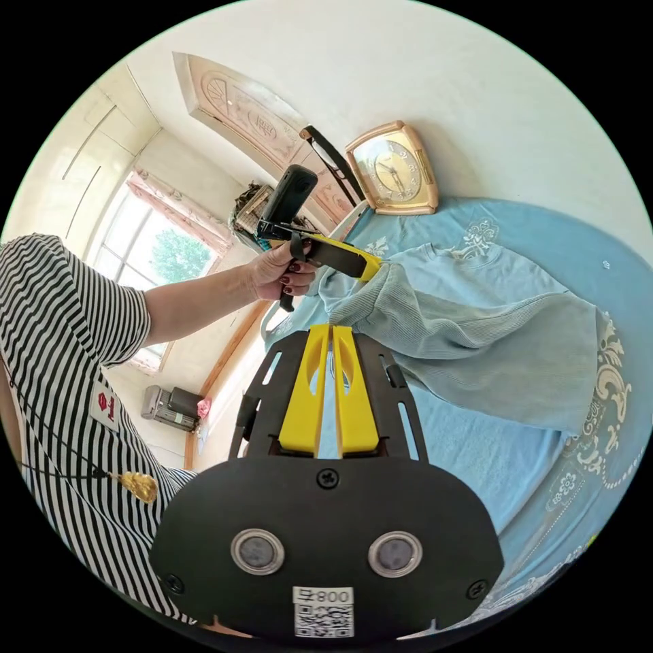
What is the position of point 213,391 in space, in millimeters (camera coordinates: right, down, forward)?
(-2040, 1059, 2902)

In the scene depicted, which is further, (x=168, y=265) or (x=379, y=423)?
(x=168, y=265)

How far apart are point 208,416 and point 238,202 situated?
308.2 cm

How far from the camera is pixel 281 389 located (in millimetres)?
76

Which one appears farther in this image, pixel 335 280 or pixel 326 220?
pixel 326 220

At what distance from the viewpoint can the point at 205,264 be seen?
241.9 centimetres

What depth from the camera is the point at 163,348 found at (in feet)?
8.38

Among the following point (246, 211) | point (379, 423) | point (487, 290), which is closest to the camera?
point (379, 423)

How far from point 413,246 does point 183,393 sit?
4.00m

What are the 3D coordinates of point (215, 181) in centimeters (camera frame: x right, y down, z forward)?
(-154.5, -205.6, 184.1)

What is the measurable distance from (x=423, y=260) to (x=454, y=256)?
92 mm

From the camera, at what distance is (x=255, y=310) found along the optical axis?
291.9cm

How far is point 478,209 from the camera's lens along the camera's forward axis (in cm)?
40.5

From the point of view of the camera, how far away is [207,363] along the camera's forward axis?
2916mm

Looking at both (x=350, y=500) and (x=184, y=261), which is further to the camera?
(x=184, y=261)

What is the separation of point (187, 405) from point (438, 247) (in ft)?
12.89

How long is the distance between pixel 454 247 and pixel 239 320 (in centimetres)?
304.2

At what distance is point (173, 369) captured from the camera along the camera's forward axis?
2.67 metres

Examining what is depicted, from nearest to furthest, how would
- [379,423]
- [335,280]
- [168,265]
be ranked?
[379,423] < [335,280] < [168,265]

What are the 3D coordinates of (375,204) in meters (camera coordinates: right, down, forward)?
(0.218, -0.584, 0.746)

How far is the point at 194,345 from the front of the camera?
8.836 ft

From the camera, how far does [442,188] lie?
499mm

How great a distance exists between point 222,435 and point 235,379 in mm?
787
